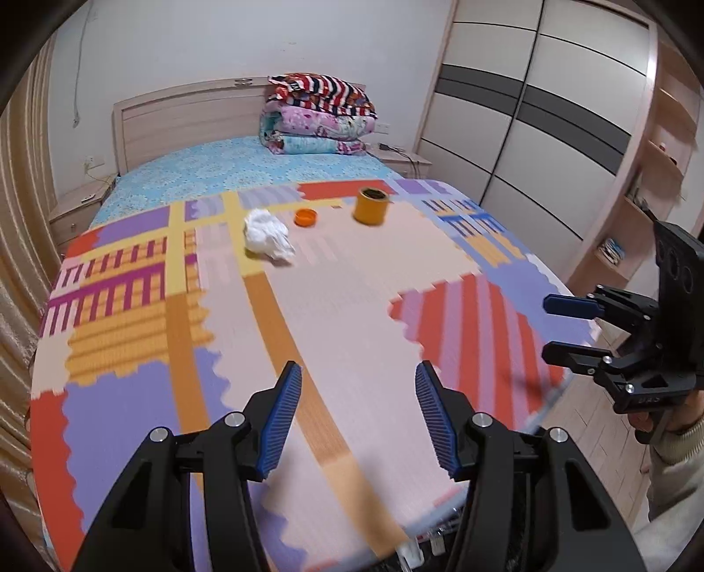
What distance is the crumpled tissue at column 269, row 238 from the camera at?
27.4 centimeters

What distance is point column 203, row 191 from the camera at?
90.6 centimeters

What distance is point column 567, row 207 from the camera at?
124.1 centimeters

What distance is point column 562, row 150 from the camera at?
112.6 centimeters

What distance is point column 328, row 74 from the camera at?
139.2 centimeters

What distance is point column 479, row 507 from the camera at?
4.3 centimeters

